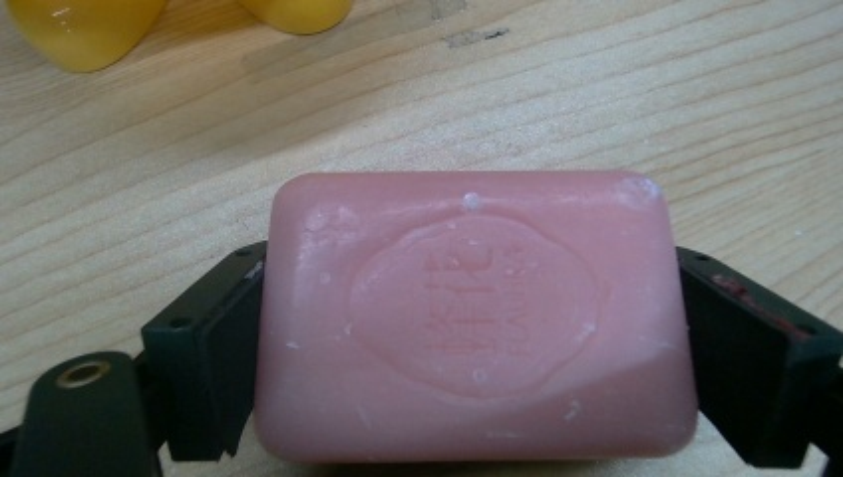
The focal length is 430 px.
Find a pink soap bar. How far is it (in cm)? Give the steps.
Position in the image: (476, 328)
Endpoints: (263, 317), (682, 317)
Span in pixels = 682 - 263 = 419 px
Physical span ~ 7.2 cm
Depth = focal length * physical span / span in pixels = 430 * 7.2 / 419 = 7.4 cm
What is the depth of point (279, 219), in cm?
7.6
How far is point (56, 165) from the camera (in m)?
0.112
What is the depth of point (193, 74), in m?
0.118
